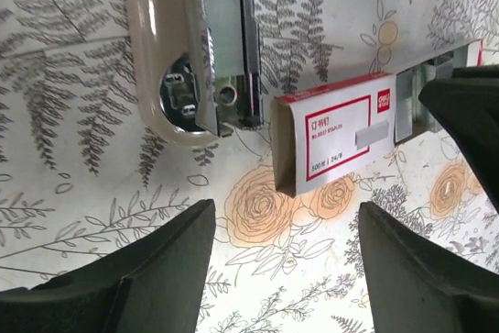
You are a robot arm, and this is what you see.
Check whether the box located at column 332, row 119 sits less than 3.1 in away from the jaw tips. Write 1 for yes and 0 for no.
1
